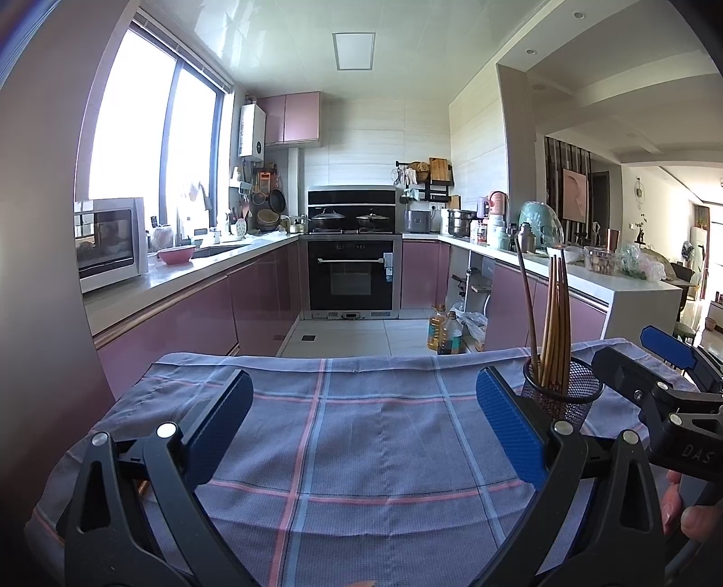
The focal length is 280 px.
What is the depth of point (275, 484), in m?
0.209
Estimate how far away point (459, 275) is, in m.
2.031
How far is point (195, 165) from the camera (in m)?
1.722
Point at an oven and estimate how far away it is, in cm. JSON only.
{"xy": [355, 272], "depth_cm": 248.6}
